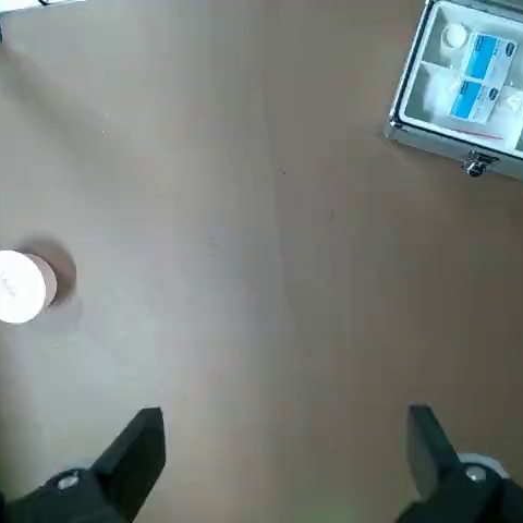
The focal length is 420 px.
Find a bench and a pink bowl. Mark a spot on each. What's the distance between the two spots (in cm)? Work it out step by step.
Bench: at (289, 274), depth ≈ 67.4 cm
Pink bowl: at (16, 287), depth ≈ 72.5 cm
Gap in the image plane ≈ 47.6 cm
Depth gap = 72.5 - 67.4 = 5.1 cm
Total distance = √(gap in the image plane² + depth gap²) = √(47.6² + 5.1²) = 47.9 cm
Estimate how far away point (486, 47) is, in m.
0.484
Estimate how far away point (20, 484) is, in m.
0.778
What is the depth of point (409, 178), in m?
0.635
